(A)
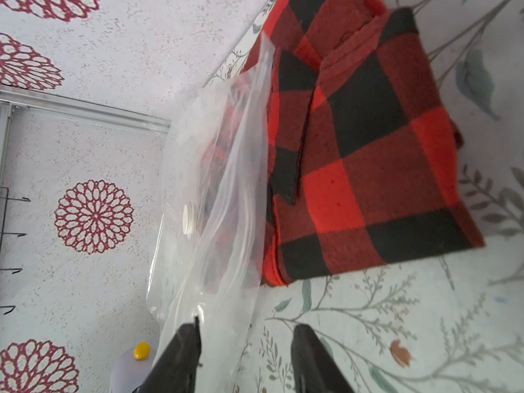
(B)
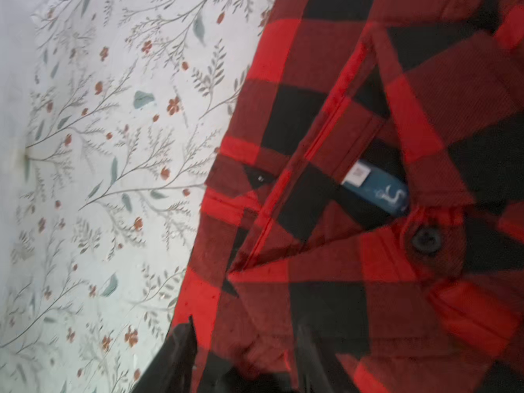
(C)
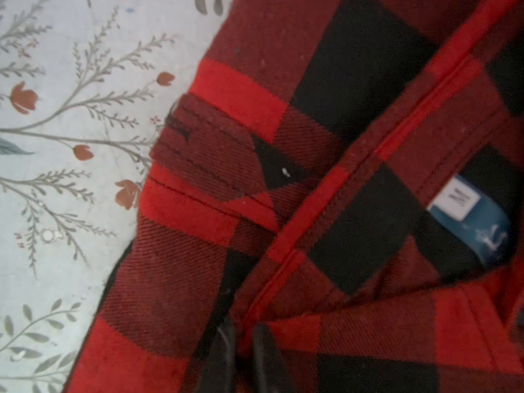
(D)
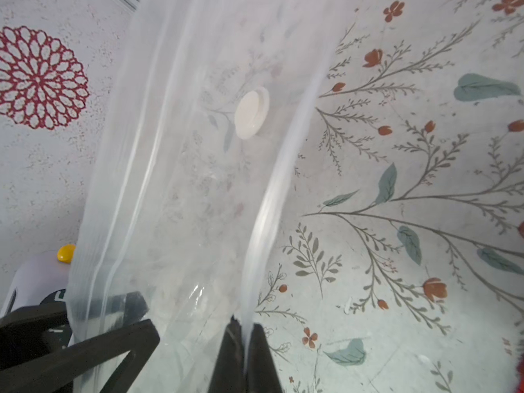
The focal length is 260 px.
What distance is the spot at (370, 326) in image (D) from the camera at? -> 17.8 cm
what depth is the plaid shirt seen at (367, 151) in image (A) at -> 13.9 cm
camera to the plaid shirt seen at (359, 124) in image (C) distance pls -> 9.2 cm
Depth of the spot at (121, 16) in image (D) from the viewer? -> 55.5 cm
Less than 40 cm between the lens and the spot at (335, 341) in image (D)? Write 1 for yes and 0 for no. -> 1
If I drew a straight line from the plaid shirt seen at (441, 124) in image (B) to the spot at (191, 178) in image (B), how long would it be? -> 17.6 cm
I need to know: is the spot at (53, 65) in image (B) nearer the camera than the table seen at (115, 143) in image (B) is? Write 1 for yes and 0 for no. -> 0
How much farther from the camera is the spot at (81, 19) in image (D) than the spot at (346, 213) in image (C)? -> 41.4 cm
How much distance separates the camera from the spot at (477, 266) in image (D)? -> 15.4 cm
